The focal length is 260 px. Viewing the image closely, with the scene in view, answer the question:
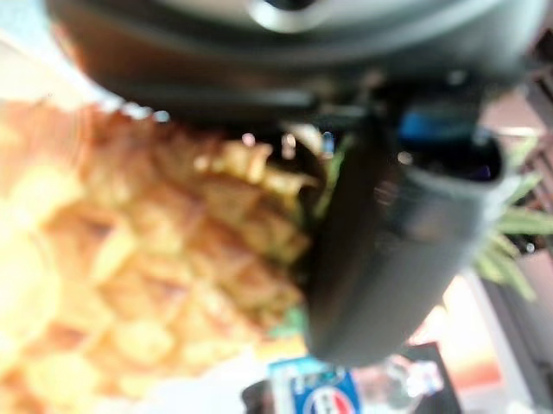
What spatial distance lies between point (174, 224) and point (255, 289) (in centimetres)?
2.5

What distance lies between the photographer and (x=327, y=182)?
73mm

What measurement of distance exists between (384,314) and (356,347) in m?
0.015

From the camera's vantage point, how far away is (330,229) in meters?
0.065

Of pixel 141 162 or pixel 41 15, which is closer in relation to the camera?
pixel 141 162

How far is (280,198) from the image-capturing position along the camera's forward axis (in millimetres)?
73

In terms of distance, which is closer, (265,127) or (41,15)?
(265,127)

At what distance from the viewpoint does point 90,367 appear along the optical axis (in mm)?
66

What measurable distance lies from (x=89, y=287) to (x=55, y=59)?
19.3 cm

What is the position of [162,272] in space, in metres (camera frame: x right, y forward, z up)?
(-0.031, 0.064, -0.013)

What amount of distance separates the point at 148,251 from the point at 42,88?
0.164m

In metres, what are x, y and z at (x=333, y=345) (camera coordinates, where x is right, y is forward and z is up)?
(0.011, 0.067, -0.033)

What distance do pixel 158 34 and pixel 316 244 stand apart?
0.056 m

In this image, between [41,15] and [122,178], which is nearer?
[122,178]

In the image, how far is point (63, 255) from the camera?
0.061m

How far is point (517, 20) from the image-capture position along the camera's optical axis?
48mm

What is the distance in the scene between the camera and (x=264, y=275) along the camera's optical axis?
0.067 m

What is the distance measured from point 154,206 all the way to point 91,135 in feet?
0.080

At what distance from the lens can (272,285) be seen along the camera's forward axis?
0.068 meters

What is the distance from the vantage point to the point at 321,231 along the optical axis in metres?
0.069

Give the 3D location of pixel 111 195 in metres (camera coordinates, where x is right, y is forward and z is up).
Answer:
(-0.042, 0.061, 0.005)
